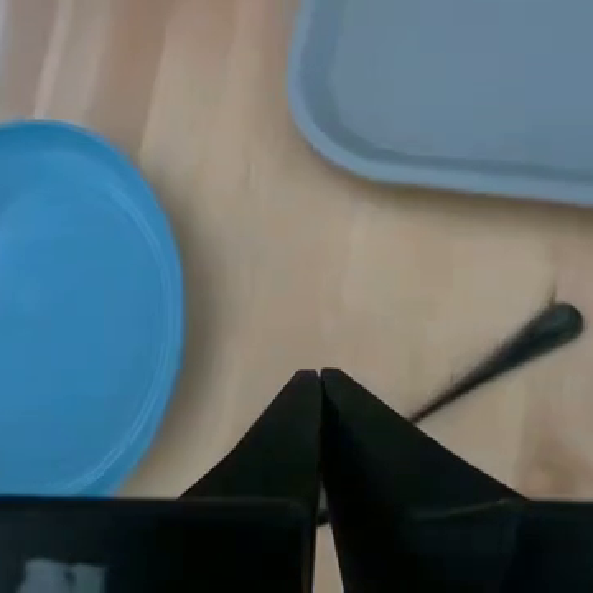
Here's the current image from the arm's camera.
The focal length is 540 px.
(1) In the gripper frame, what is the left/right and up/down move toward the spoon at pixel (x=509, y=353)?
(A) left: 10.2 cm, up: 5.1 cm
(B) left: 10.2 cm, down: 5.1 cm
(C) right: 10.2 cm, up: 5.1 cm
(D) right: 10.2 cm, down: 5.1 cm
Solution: (D) right: 10.2 cm, down: 5.1 cm
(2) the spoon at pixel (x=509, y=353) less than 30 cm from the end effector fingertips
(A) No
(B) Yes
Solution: (B) Yes
